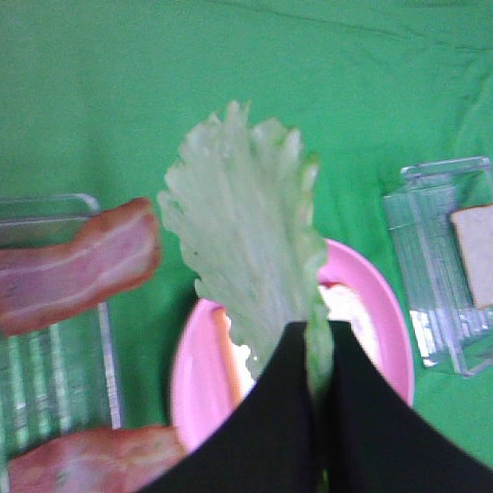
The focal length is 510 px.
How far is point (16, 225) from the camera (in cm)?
26.4
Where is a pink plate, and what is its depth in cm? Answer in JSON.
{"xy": [199, 394], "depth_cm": 34.0}
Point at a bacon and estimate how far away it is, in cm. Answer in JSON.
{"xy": [38, 287], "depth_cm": 29.3}
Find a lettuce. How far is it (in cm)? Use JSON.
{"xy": [236, 204], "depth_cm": 14.0}
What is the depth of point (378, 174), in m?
0.50
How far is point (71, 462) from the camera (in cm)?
28.3
